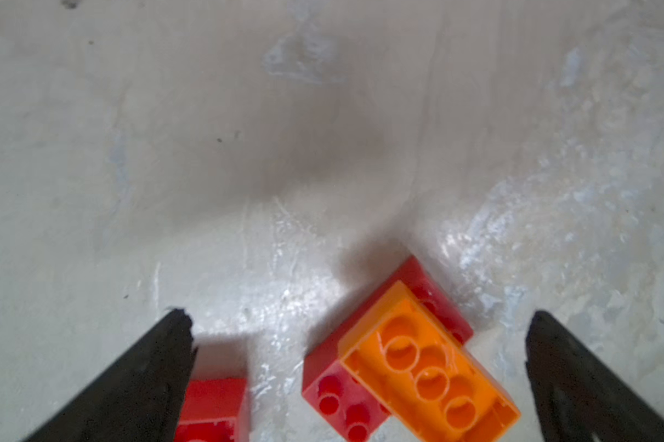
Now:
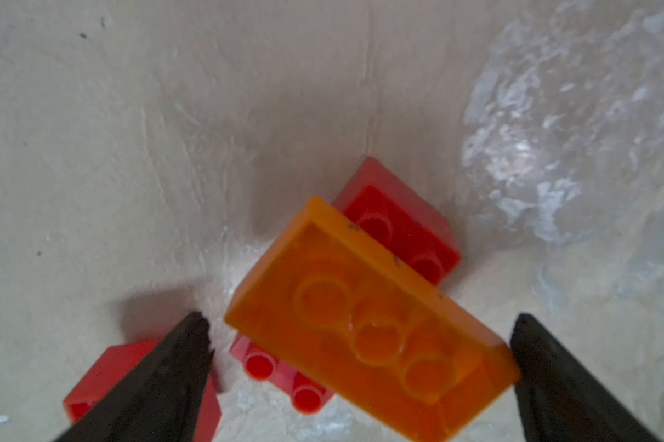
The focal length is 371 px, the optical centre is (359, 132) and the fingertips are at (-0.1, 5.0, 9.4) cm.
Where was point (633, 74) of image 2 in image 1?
[566, 224]
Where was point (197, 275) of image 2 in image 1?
[255, 328]
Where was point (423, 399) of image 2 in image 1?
[455, 431]
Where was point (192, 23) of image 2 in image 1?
[300, 146]
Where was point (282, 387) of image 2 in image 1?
[335, 424]
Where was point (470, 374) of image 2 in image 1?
[485, 415]
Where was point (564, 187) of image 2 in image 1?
[521, 291]
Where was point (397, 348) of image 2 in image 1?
[442, 393]
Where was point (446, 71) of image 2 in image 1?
[459, 204]
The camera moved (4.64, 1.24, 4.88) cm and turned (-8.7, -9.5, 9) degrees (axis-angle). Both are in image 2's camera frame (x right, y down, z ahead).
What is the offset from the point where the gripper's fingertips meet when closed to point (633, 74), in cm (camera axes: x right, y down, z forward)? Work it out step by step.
In image 1: (566, 224)
Lens distortion: small, but non-square pixels can throw off triangulation
Estimated depth ≈ 10.1 cm
Right of the camera = (x - centre x) * depth / focal length = (633 - 359) * 10.1 / 371 = 7.5 cm
Down from the camera = (y - centre y) * depth / focal length = (74 - 132) * 10.1 / 371 = -1.6 cm
From the fingertips = (right, down, depth) - fingertips = (7.5, -1.6, 10.1) - (-0.1, 5.0, 9.4) = (7.6, -6.6, 0.7) cm
If I closed now, would that point be between the fingertips? no
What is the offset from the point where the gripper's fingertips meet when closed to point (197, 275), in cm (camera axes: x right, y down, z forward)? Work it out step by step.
In image 1: (255, 328)
Lens distortion: small
With the camera's turn undone = (255, 328) rotated by (8.7, 9.5, -9) degrees = (348, 265)
Disparity in x = 348 - 197 = 151 px
Pixels from centre = 348 - 359 = -11 px
Depth = (focal length * move right - pixels from centre * move ahead) / disparity = (371 * 4.64 - (-11) * 4.88) / 151 = (1721.44 - (-53.68)) / 151 = 1775.12 / 151 = 11.8 cm
Right of the camera ≈ -5.1 cm
Down from the camera ≈ 4.2 cm
From the fingertips = (right, down, depth) - fingertips = (-5.1, 4.2, 11.8) - (-0.1, 5.0, 9.4) = (-5.0, -0.8, 2.4) cm
If I closed now, would that point be between the fingertips? no
